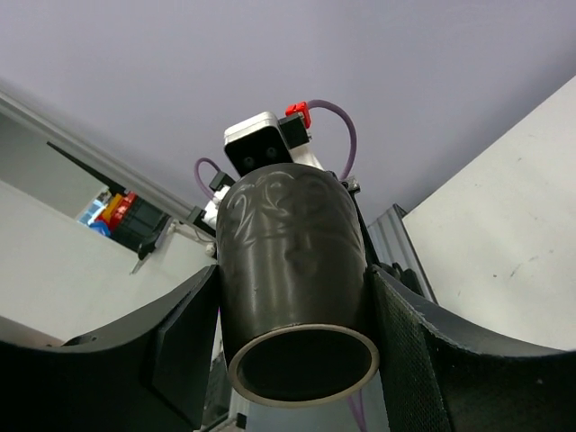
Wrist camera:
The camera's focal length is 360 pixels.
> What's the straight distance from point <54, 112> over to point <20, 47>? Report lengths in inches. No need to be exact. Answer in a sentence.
The straight-line distance between point <54, 112> and point <20, 47> is 5 inches.
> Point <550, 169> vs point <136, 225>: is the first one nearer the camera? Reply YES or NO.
YES
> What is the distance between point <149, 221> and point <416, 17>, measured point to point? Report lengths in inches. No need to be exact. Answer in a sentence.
The distance of point <149, 221> from point <416, 17> is about 121 inches.
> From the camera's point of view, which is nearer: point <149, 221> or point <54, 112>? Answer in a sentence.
Between point <149, 221> and point <54, 112>, the one closer to the camera is point <54, 112>.
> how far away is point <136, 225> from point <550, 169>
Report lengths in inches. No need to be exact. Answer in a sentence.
The distance from point <550, 169> to point <136, 225> is 125 inches.
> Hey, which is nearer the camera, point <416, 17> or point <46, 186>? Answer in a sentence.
In the comparison between point <416, 17> and point <46, 186>, the closer to the camera is point <416, 17>.
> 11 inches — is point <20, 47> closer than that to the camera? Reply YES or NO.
NO
